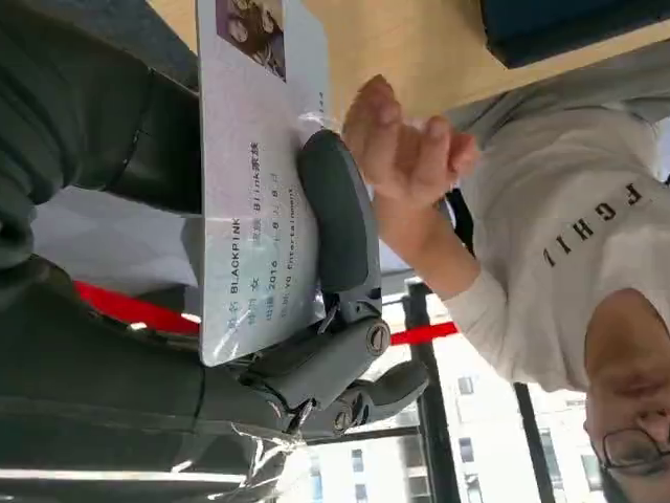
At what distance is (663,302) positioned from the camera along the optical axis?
579mm

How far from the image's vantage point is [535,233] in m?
0.687

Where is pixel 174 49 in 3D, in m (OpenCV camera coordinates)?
(-0.482, -0.606, 1.372)

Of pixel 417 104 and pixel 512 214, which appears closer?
pixel 417 104

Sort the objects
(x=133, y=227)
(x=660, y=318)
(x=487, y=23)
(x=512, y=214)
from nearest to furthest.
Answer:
(x=487, y=23), (x=660, y=318), (x=512, y=214), (x=133, y=227)

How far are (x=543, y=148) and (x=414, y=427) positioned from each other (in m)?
2.746

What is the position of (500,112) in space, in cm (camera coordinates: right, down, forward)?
(30.2, -25.3, 81.4)

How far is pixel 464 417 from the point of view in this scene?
3.005 m

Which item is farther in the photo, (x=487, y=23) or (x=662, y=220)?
(x=662, y=220)

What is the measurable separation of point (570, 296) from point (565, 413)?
2563 millimetres

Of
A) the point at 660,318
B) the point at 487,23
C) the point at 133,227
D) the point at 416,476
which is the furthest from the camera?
the point at 416,476

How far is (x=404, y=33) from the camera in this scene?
47.8 centimetres

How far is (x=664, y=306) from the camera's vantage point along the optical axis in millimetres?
577

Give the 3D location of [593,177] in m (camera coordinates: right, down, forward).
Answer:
(0.395, -0.113, 0.679)

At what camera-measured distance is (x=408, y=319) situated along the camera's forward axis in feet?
11.270

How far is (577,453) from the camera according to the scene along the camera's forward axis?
2647mm

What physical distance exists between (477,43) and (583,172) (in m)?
0.315

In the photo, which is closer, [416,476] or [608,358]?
[608,358]

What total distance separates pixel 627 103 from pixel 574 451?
99.96 inches

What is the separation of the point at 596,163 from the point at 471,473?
2697 millimetres

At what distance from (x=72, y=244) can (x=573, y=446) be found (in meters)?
3.087

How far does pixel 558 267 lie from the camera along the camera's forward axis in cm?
65.9

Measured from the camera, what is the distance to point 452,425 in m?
3.012
